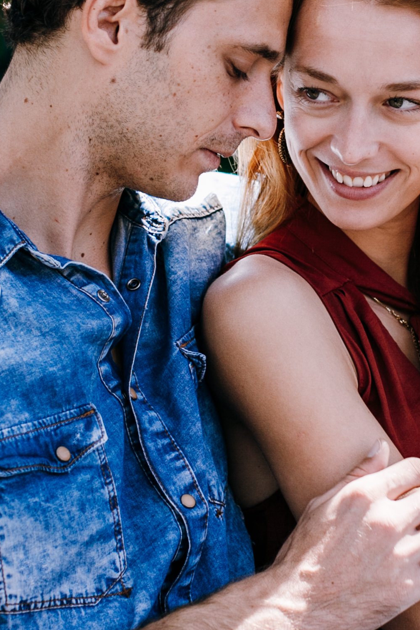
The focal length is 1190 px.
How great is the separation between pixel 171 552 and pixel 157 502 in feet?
0.24

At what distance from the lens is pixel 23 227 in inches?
68.3

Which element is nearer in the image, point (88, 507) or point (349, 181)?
point (88, 507)

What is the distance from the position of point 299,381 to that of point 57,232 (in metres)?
0.43

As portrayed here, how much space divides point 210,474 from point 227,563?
15 cm

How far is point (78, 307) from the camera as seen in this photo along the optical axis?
1.70 m

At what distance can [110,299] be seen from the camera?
1750 millimetres

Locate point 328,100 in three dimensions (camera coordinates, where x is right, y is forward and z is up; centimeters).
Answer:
(20, 195, 35)

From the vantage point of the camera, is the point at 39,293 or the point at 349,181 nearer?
the point at 39,293

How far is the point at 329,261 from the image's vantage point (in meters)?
2.03

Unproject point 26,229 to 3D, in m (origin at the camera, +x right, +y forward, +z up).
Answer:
(-0.26, 1.74, 0.12)

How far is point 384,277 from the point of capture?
2073 millimetres

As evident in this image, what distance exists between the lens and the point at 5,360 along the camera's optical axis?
160 centimetres

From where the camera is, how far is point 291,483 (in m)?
1.88

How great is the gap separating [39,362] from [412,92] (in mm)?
759

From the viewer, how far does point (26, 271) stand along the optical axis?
1.67m

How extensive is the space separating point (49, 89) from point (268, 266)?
1.49 ft

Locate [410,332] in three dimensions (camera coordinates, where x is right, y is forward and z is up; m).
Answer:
(0.35, 2.10, -0.03)

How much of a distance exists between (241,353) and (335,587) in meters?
0.38

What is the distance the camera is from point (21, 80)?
1764 mm
